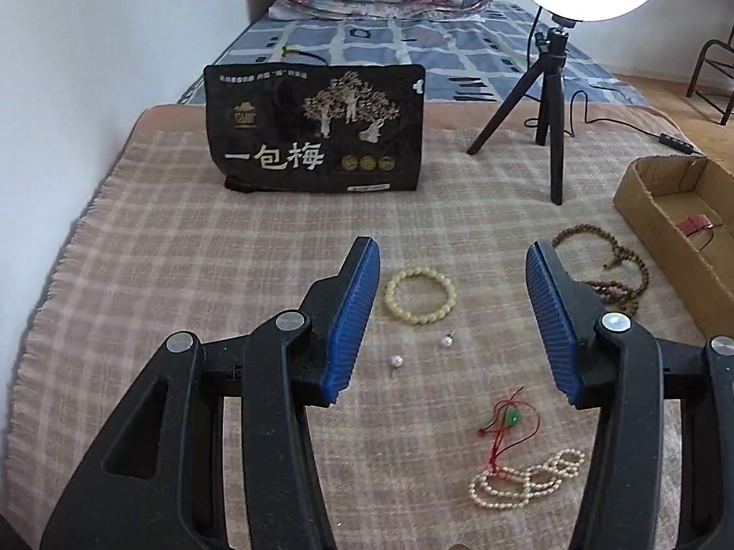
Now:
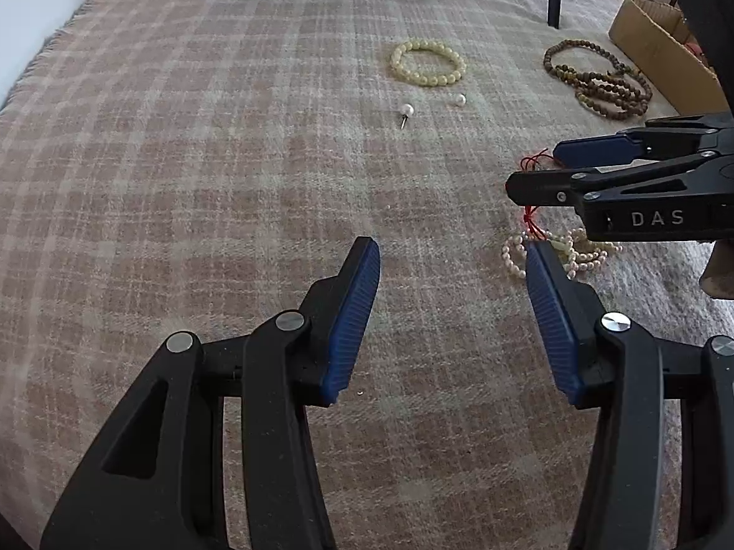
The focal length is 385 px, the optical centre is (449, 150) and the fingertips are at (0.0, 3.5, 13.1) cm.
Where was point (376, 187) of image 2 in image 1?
[370, 437]
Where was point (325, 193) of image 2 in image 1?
[330, 443]
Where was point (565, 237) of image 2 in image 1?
[525, 472]
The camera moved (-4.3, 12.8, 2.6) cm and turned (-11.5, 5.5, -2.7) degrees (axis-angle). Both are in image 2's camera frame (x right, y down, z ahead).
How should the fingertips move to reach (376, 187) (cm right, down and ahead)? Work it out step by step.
Match in image 1: (370, 437)
Lens distortion: too large to triangulate
Estimated depth ≈ 20.6 cm
Right of the camera = (x - centre x) × depth / focal length = (376 - 449) × 20.6 / 385 = -3.9 cm
Down from the camera = (y - centre y) × depth / focal length = (187 - 150) × 20.6 / 385 = 2.0 cm
Offset = (right, down, depth) - fingertips = (-3.9, 2.0, 20.6) - (0.0, 3.5, 13.1) = (-3.9, -1.5, 7.5) cm
Would closing now pinch that exact spot? no
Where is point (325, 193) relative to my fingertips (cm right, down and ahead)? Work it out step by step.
Match in image 1: (330, 443)
Lens distortion: too large to triangulate
Estimated depth ≈ 19.4 cm
Right of the camera ≈ -6.5 cm
Down from the camera ≈ 2.2 cm
Offset = (right, down, depth) - fingertips = (-6.5, 2.2, 19.4) - (0.0, 3.5, 13.1) = (-6.5, -1.3, 6.3) cm
Would closing now pinch that exact spot? no
